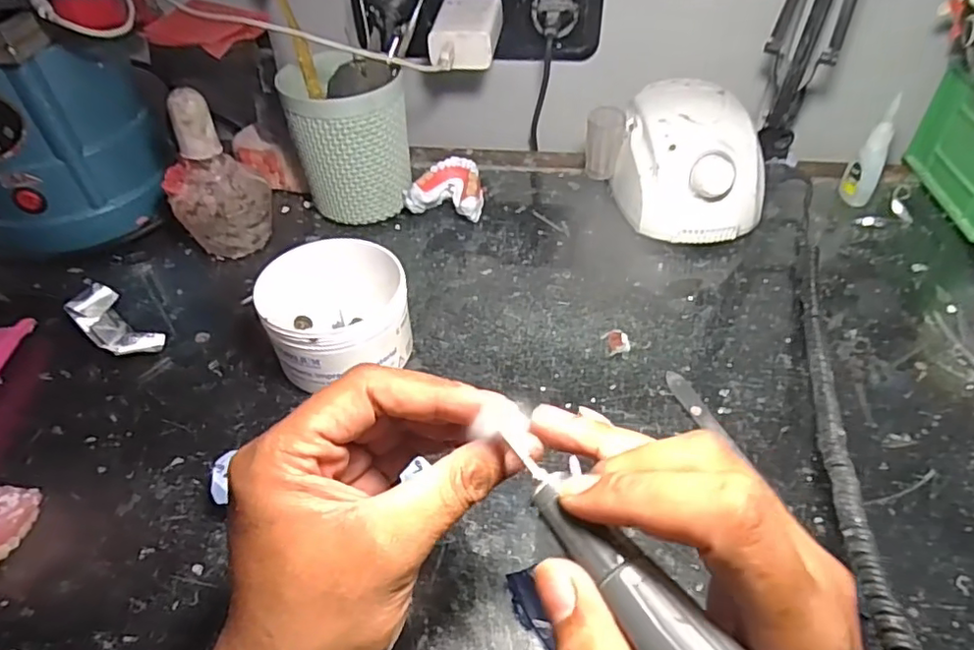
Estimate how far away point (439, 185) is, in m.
0.504
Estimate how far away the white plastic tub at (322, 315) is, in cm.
39.0
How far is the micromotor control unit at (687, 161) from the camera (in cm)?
49.4
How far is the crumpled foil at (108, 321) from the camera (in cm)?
42.1
